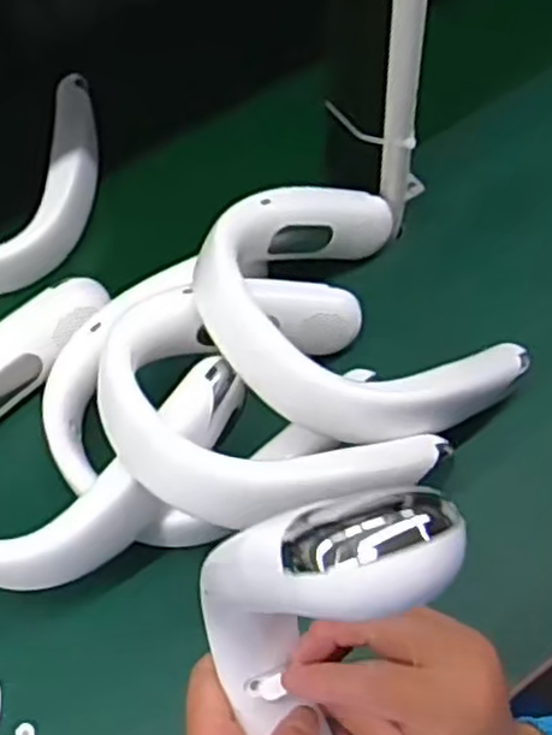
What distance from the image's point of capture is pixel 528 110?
768mm

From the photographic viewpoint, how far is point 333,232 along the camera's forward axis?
648 mm

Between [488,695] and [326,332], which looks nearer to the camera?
[488,695]

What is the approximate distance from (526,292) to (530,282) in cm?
1.2

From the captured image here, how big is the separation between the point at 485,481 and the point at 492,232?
23.3 cm

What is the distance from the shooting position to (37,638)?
535mm

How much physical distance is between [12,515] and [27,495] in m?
0.02

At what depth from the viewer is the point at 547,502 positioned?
0.59 metres

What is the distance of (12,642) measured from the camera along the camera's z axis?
1.753 feet

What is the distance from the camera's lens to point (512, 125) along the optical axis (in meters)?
0.76

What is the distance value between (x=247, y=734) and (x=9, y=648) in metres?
0.24

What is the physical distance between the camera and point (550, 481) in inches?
23.28

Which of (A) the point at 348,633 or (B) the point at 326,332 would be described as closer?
(A) the point at 348,633

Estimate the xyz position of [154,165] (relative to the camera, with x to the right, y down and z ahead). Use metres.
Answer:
(-0.111, -0.181, 0.824)

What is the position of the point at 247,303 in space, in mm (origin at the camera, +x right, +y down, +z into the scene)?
(-17, -37, 539)

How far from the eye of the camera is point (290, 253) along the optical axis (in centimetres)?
63.1

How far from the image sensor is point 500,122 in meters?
0.77

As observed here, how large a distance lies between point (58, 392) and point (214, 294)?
142mm

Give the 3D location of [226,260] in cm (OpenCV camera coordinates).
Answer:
(-3.0, -6.4, 54.5)

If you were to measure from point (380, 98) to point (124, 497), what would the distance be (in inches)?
13.03
